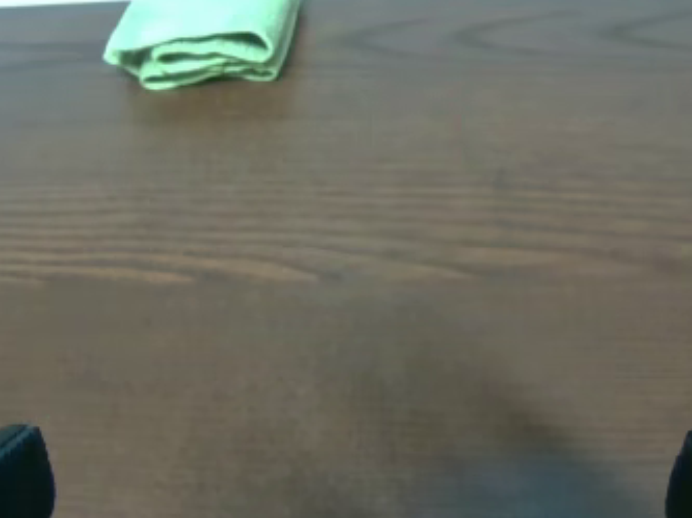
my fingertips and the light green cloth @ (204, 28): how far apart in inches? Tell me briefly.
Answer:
roughly 16.2 inches
